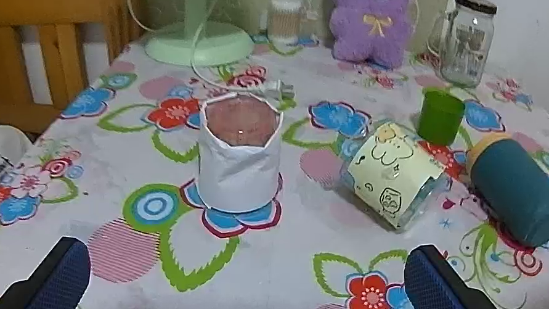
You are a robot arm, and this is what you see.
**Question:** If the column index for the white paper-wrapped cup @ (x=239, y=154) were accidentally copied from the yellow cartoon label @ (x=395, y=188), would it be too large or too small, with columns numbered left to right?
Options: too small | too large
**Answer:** too large

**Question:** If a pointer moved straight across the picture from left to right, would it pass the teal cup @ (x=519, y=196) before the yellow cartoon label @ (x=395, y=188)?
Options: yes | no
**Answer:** no

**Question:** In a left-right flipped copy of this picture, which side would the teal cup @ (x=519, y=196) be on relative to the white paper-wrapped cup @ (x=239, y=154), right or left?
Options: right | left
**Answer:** left

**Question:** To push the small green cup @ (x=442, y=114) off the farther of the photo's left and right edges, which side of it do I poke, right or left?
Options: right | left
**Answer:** right

